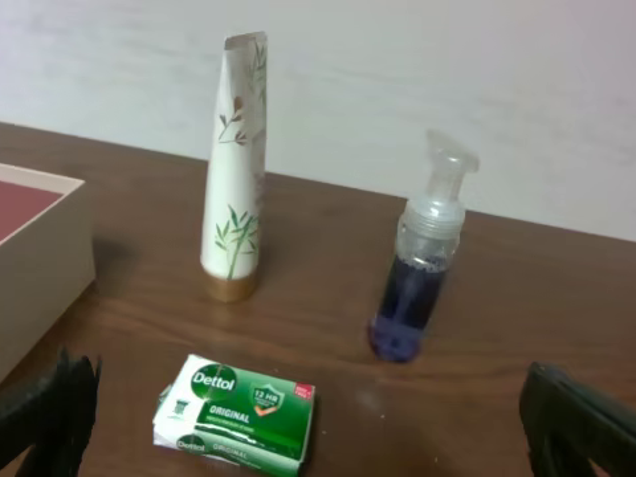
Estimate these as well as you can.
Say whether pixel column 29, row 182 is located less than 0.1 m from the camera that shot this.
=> no
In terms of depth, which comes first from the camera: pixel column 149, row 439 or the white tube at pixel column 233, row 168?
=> pixel column 149, row 439
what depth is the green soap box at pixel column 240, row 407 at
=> ~0.248 m
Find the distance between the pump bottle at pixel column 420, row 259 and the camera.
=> ~0.296 m
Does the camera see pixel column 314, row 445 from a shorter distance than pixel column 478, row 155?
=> yes
